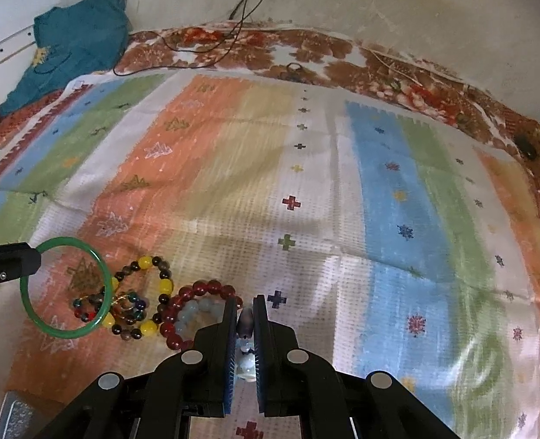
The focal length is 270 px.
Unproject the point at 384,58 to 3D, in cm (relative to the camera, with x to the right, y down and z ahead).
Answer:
(33.0, -46.0, 61.0)

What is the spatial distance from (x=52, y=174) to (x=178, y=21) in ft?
2.42

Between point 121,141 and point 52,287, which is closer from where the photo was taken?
point 52,287

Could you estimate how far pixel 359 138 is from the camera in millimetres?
400

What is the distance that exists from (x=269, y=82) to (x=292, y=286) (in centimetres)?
44.9

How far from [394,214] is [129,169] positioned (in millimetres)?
336

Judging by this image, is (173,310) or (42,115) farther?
(42,115)

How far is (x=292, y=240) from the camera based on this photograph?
255mm

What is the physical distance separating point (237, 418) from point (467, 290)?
0.907 feet

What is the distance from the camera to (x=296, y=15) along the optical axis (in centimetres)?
64.7

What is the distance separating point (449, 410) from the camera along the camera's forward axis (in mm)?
157

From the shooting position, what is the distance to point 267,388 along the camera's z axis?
0.06 meters

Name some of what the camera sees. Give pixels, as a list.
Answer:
- yellow-and-dark bead bracelet (145, 327)

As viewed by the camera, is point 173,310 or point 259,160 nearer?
point 173,310

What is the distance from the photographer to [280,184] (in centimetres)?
30.6

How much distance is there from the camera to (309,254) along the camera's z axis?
24.6cm

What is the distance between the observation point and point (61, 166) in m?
0.31

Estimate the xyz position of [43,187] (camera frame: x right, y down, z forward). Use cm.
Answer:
(-31.5, -5.3, 27.4)
